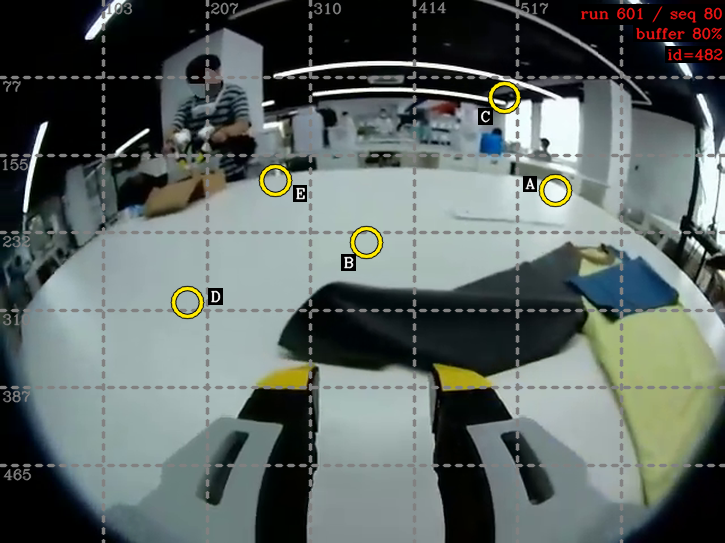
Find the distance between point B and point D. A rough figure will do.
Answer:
Approximately 0.26 m.
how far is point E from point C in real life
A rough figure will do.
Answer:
Around 6.65 m, point to point.
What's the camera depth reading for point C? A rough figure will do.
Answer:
It's about 4.42 m away.
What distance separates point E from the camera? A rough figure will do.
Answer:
Around 0.86 m.
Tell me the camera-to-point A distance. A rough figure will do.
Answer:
Maybe 0.74 m.
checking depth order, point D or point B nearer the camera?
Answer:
Point D, it seems.
